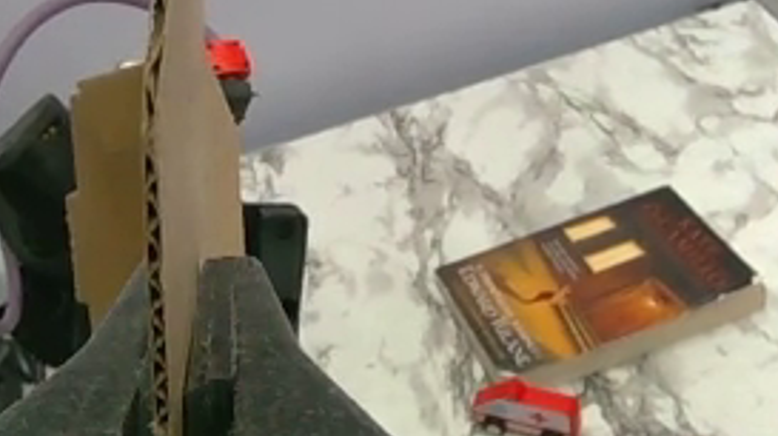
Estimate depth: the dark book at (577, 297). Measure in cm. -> ~80.3 cm
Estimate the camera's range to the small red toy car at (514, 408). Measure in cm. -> ~73.3 cm
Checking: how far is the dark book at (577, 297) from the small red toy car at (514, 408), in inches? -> ~4.4 in
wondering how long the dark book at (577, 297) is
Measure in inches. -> ~7.7 in
